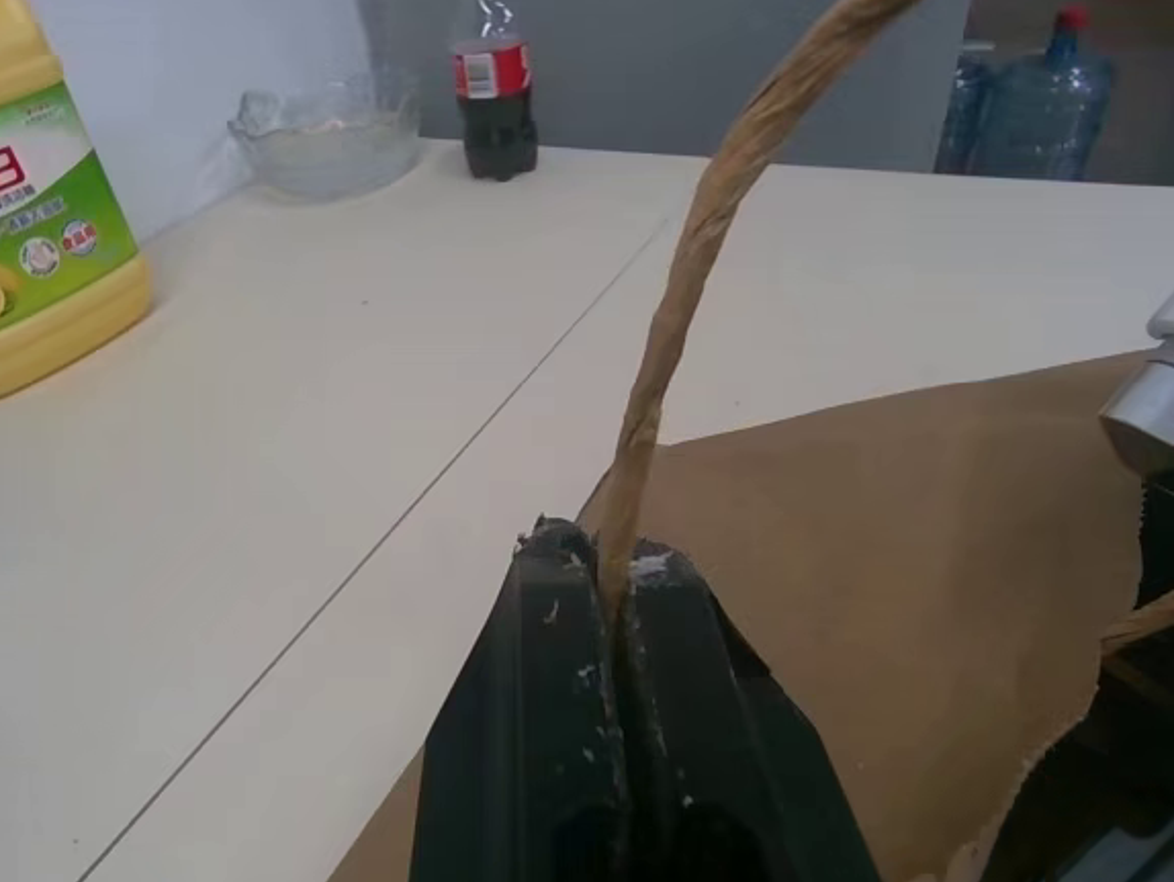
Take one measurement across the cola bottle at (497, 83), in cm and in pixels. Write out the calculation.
Physical size ≈ 5.5 cm
Edge pixels: (457, 87), (530, 80)
Size in pixels = √((530 − 457)² + (87 − 80)²) = 73 px
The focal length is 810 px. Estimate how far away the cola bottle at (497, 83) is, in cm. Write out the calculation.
Distance = focal length × physical size / size in pixels = 810 × 5.5 / 73 = 61.0 cm
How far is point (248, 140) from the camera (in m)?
0.626
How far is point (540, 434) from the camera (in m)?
0.386
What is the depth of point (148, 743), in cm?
28.3
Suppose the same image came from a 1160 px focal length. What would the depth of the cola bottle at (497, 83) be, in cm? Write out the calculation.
Distance = focal length × physical size / size in pixels = 1160 × 5.5 / 73 = 87.4 cm
